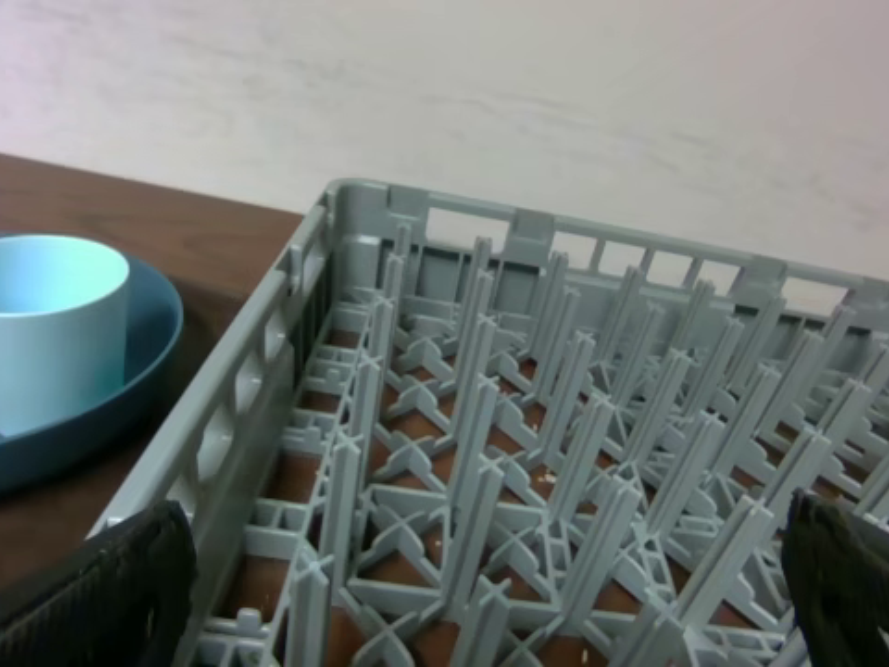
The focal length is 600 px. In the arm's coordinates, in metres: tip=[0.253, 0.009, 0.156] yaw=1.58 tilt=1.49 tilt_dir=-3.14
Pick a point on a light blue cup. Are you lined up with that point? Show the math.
Light blue cup: at (25, 293)
Going straight down, the gripper lands: below the picture
Error right in the picture ~ -0.215 m
Error up in the picture ~ 0.201 m
Picture right, in the arm's axes = (cos(yaw), sin(yaw)) = (cos(1.58), sin(1.58)) = (-0.009, 1.000)
Picture up, in the arm's axes = (-sin(yaw), cos(yaw)) = (-1.000, -0.009)
Move = error right * picture right + error up * picture up = -0.215 * (-0.009, 1.000) + 0.201 * (-1.000, -0.009) = (-0.199, -0.217) m
Target = tip + move = (0.253, 0.009) + (-0.199, -0.217) = (0.054, -0.208) m
Distance to move = sqrt((-0.199)**2 + (-0.217)**2) = 0.294 m
Lined up (within 0.02 m)? 0.294 >= 0.02, so no
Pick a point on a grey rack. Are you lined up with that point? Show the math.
Grey rack: at (402, 482)
Going straight down, the gripper lands: below the picture
Error right in the picture ~ -0.013 m
Error up in the picture ~ 0.171 m
Picture right, in the arm's axes = (cos(yaw), sin(yaw)) = (cos(1.58), sin(1.58)) = (-0.009, 1.000)
Picture up, in the arm's axes = (-sin(yaw), cos(yaw)) = (-1.000, -0.009)
Move = error right * picture right + error up * picture up = -0.013 * (-0.009, 1.000) + 0.171 * (-1.000, -0.009) = (-0.171, -0.015) m
Target = tip + move = (0.253, 0.009) + (-0.171, -0.015) = (0.082, -0.006) m
Distance to move = sqrt((-0.171)**2 + (-0.015)**2) = 0.172 m
Lined up (within 0.02 m)? 0.172 >= 0.02, so no
